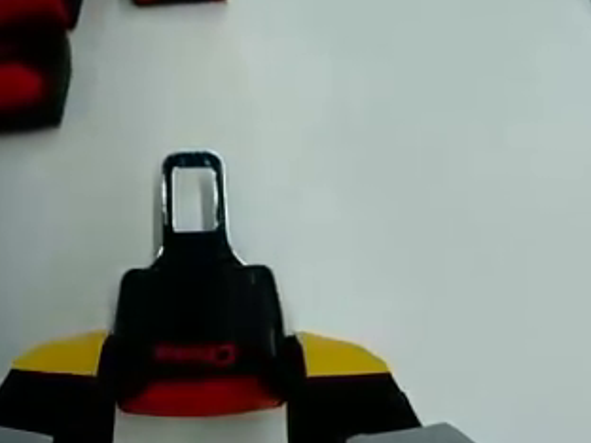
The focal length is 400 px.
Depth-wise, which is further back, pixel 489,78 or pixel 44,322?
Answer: pixel 489,78
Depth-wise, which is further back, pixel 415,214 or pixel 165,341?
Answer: pixel 415,214
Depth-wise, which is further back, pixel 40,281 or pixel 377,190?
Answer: pixel 377,190
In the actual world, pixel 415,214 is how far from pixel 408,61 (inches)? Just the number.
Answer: 3.4
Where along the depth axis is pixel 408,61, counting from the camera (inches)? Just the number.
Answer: 7.8
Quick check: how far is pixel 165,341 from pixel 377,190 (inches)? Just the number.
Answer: 4.2
